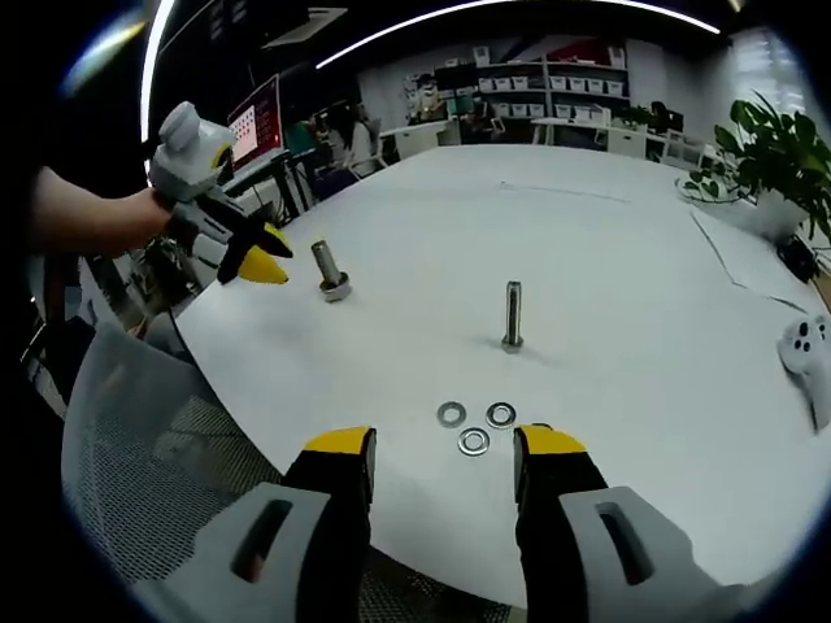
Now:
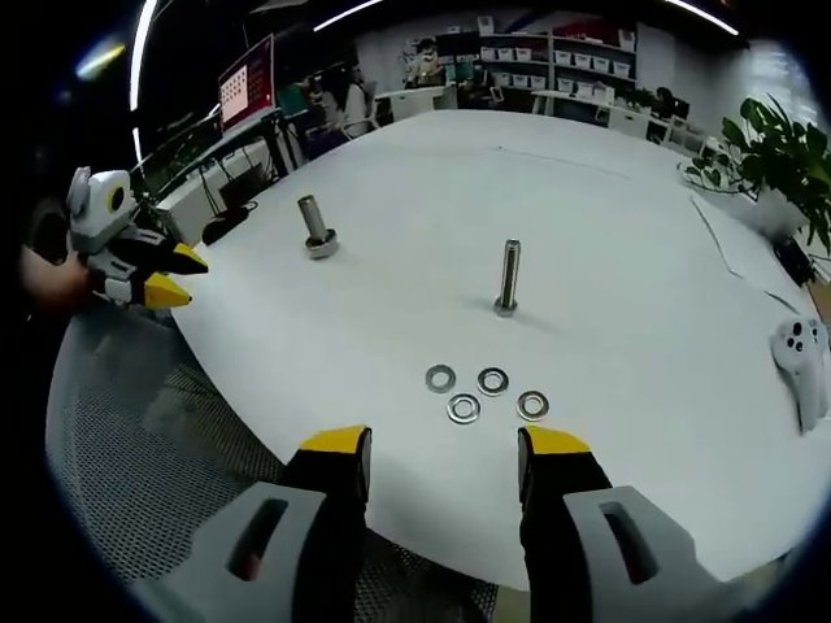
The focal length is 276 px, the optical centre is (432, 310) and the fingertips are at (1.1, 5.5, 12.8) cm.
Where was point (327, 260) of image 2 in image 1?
[341, 302]
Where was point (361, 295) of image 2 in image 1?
[374, 337]
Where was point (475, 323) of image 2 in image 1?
[483, 361]
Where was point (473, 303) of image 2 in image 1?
[480, 341]
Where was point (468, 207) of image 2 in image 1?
[473, 246]
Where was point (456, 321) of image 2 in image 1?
[464, 359]
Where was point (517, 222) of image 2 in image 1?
[520, 257]
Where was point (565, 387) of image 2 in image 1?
[571, 416]
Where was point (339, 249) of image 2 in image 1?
[352, 292]
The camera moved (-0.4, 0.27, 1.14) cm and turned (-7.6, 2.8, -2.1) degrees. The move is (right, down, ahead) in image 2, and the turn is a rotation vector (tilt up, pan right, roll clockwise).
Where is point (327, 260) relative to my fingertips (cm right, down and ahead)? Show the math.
Same point in image 1: (341, 302)
Lens distortion: small
Without the rotation = (341, 302) rotated by (7.6, -2.8, 2.1) degrees = (325, 261)
Disparity in x = 325 - 327 = -2 px, too small to triangulate
Depth by eye ~ 27.5 cm
Right of the camera ~ -11.2 cm
Down from the camera ~ -5.4 cm
Offset = (right, down, depth) - fingertips = (-11.2, -5.4, 27.5) - (1.1, 5.5, 12.8) = (-12.3, -10.9, 14.7) cm
Would closing now pinch that exact spot? no
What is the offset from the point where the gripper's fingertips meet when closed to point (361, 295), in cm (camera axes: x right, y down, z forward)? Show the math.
Same point in image 1: (374, 337)
Lens distortion: small
Without the rotation = (374, 337) rotated by (7.6, -2.8, 2.1) degrees = (360, 298)
Disparity in y = 298 - 295 = 3 px, too small to triangulate
Depth by eye ~ 23.1 cm
Right of the camera ~ -6.1 cm
Down from the camera ~ -1.4 cm
Offset = (right, down, depth) - fingertips = (-6.1, -1.4, 23.1) - (1.1, 5.5, 12.8) = (-7.2, -6.9, 10.3) cm
Would closing now pinch that exact spot? no
